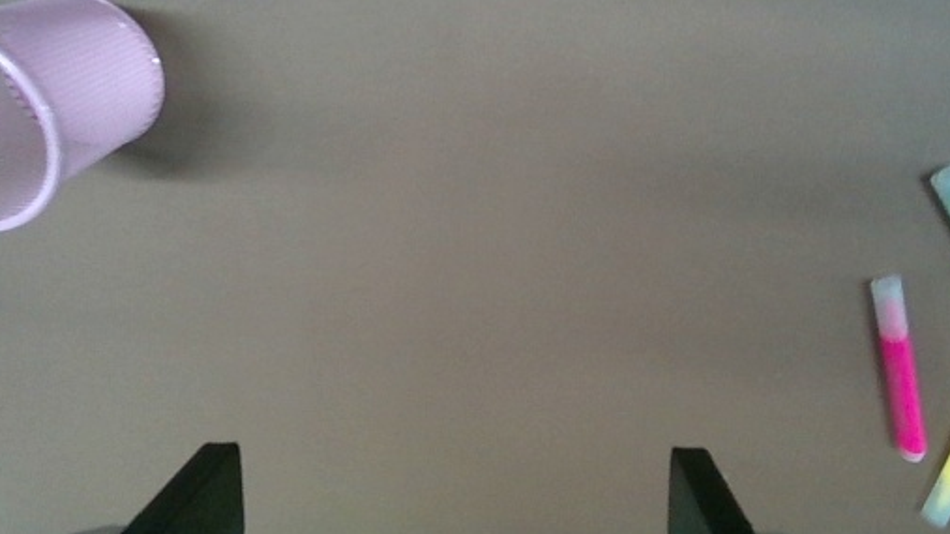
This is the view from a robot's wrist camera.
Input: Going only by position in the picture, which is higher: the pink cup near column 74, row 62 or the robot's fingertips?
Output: the pink cup near column 74, row 62
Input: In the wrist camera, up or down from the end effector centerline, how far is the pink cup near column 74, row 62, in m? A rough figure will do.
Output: 0.11 m up
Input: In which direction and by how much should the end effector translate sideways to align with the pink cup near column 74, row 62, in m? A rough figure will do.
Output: 0.17 m to the left
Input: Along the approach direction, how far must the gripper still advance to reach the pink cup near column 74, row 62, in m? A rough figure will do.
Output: ~0.15 m
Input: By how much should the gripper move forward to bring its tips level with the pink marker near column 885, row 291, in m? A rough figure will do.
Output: ~0.24 m
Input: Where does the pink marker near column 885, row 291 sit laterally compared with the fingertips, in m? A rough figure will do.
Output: 0.22 m to the right
